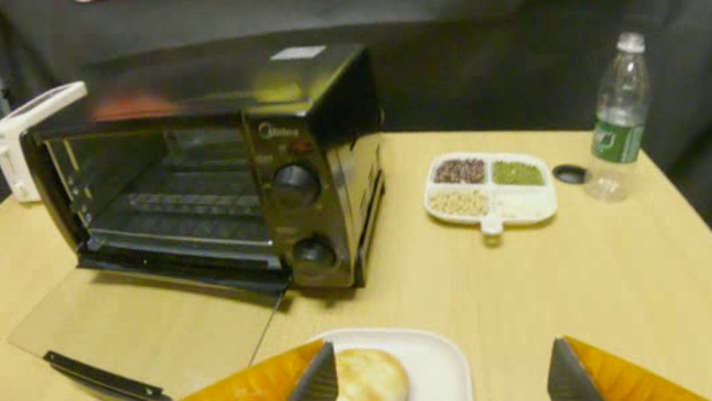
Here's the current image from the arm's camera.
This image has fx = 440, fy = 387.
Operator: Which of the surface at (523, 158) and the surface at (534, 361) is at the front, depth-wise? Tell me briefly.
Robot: I'd say the surface at (534, 361).
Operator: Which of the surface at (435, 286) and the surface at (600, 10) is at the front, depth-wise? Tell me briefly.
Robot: I'd say the surface at (435, 286).
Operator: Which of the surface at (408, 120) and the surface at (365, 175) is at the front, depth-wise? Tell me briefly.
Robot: I'd say the surface at (365, 175).
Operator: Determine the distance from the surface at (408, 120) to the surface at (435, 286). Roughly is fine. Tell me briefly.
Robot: Around 45 cm, point to point.
